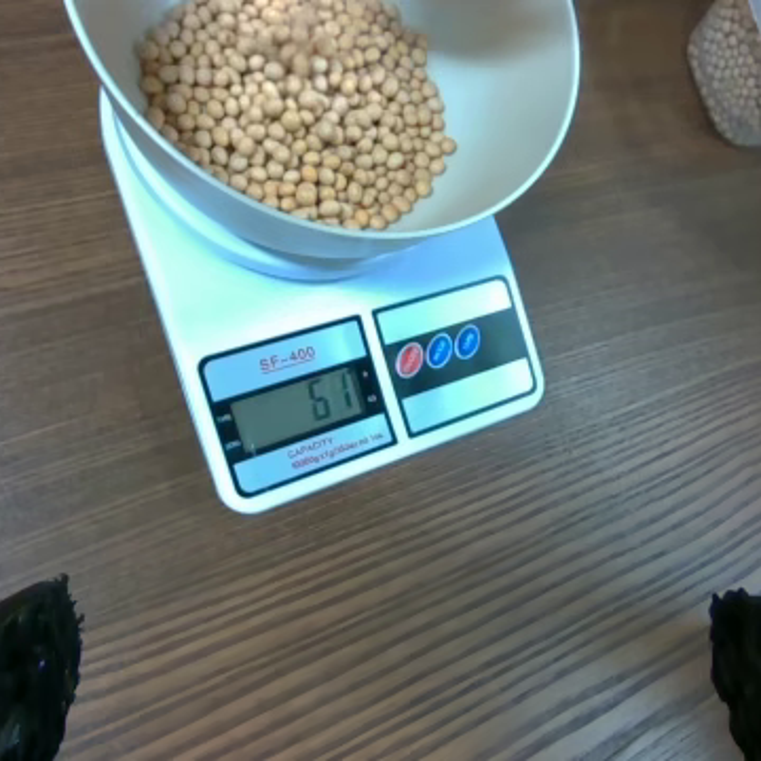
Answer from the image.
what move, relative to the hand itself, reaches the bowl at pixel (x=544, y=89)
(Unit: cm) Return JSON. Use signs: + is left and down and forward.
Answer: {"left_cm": -4.8, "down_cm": -5.8, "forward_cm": 19.7}
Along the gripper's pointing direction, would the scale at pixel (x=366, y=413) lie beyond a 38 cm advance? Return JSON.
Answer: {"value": false}
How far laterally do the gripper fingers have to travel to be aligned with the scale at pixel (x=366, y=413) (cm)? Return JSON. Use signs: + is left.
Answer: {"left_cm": 1.9}
